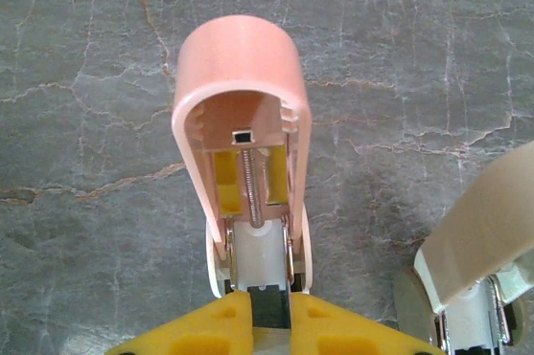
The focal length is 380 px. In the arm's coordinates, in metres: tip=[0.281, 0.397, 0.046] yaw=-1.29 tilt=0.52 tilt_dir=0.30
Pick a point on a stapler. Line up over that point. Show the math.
Stapler: at (507, 236)
Going straight down, the gripper lands at: (276, 304)
Offset right in the picture ≈ 0.039 m
Offset up in the picture ≈ 0.022 m
Picture right, in the arm's axes = (cos(yaw), sin(yaw)) = (cos(-1.29), sin(-1.29)) = (0.277, -0.961)
Picture up, in the arm's axes = (-sin(yaw), cos(yaw)) = (0.961, 0.277)
Move = offset right × picture right + offset up × picture up = 0.039 × (0.277, -0.961) + 0.022 × (0.961, 0.277) = (0.032, -0.031) m
New position = tip + move = (0.281, 0.397) + (0.032, -0.031) = (0.313, 0.366) m
Length of the move = √(0.032² + (-0.031)²) = 0.045 m
Already lined up (within 0.02 m)? 0.045 ≥ 0.02, so no
